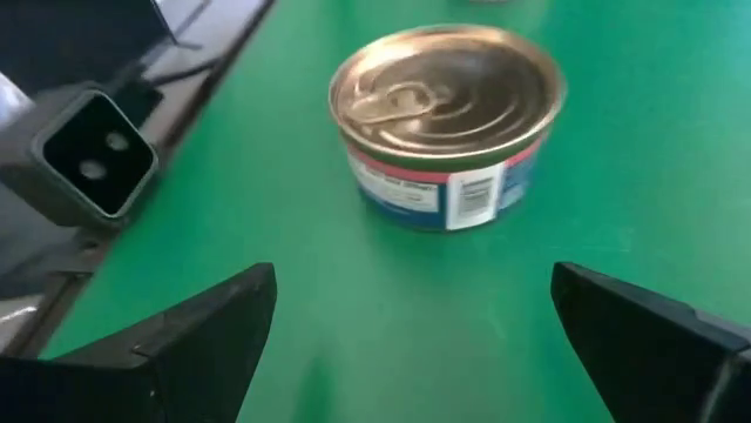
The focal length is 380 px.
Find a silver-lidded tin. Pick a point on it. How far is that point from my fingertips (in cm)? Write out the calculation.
Where the fingertips would meet: pixel (418, 277), depth: about 10.9 cm
Silver-lidded tin: pixel (447, 92), depth: about 14.4 cm
Forward = object depth - fingertip depth = 14.4 - 10.9 = 3.5 cm
Right of the fingertips: about 1.5 cm
Down from the fingertips: about -6.4 cm
Straight-line distance = sqrt(forward^2 + right^2 + down^2) = sqrt(3.5^2 + 1.5^2 + (-6.4)^2) = 7.4 cm
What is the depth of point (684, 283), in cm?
12.7
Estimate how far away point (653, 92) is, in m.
0.193
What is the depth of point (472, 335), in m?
0.126
